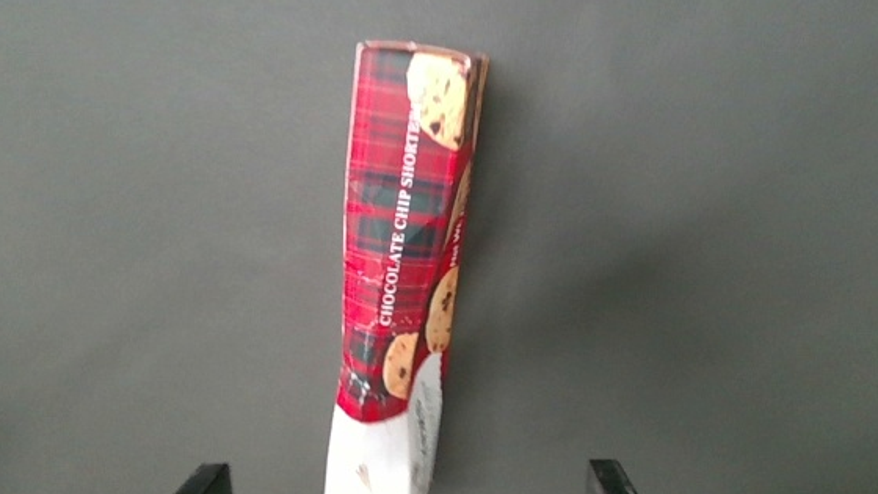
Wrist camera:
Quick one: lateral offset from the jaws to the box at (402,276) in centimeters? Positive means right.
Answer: -0.7
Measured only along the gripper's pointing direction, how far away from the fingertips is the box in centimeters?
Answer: 10.0
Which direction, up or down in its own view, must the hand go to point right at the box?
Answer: up
